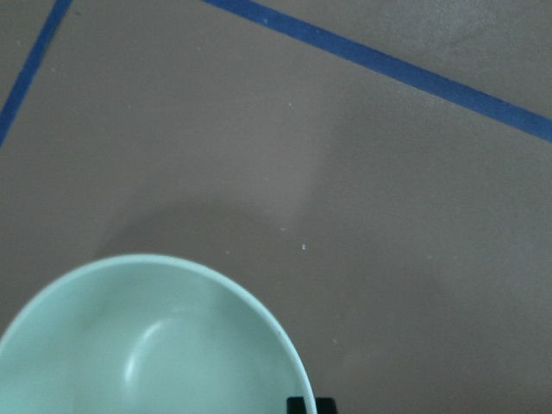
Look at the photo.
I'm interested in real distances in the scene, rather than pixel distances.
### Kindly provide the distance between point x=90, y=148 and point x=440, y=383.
Straight line: 8.4in.

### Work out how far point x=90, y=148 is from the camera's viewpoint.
Maybe 8.5in.

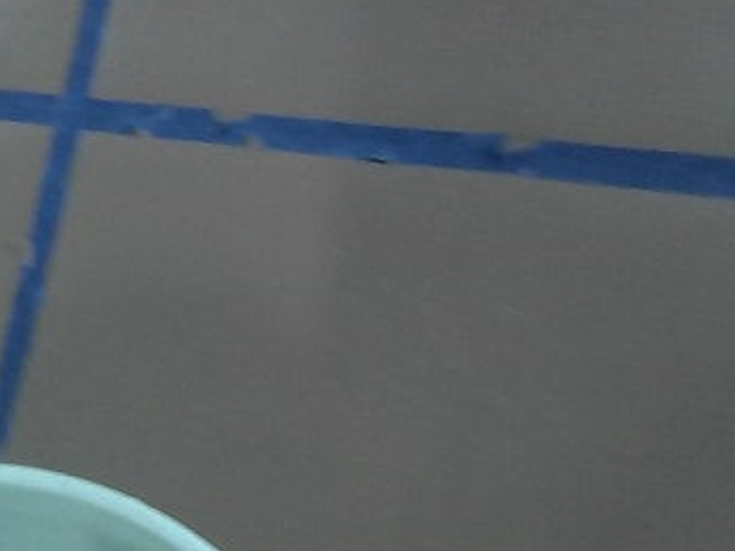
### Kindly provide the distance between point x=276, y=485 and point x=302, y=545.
Straight line: 0.6in.

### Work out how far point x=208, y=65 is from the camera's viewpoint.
Maybe 11.1in.

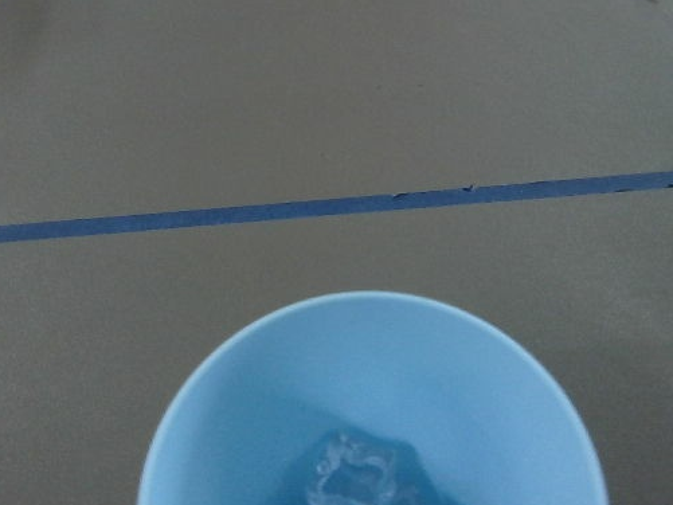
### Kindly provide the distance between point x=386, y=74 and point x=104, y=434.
Straight line: 8.7in.

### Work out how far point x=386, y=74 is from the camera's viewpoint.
Maybe 12.9in.

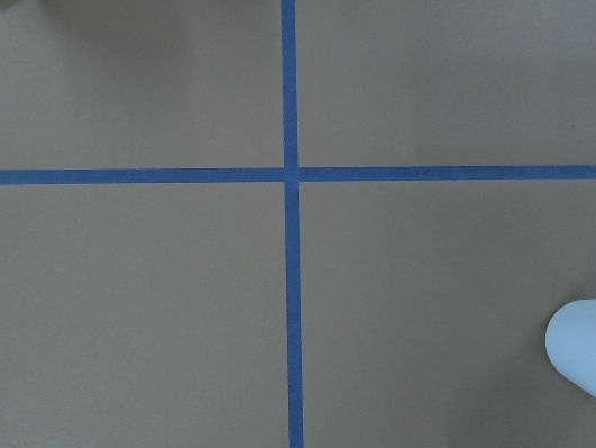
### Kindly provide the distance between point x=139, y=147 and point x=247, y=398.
Straight line: 7.3in.

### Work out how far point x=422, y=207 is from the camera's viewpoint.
Maybe 14.5in.

